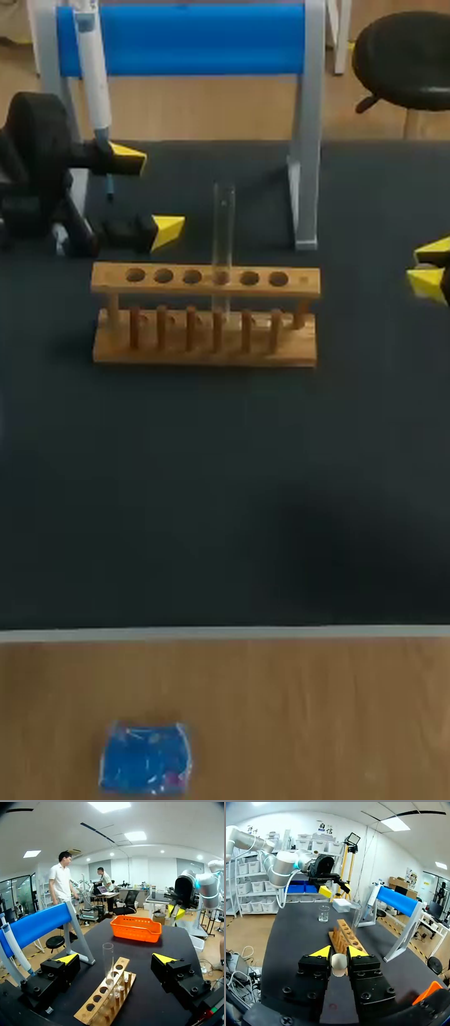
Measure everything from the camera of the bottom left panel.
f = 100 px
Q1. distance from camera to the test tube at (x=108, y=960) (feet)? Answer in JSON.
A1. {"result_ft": 0.6}

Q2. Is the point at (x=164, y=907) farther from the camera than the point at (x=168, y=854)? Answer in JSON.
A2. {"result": false}

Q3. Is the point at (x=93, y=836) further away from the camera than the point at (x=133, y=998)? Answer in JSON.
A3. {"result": true}

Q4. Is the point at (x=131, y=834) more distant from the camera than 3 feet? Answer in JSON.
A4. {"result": true}

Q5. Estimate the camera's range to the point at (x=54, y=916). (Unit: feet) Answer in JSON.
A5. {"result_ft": 0.9}

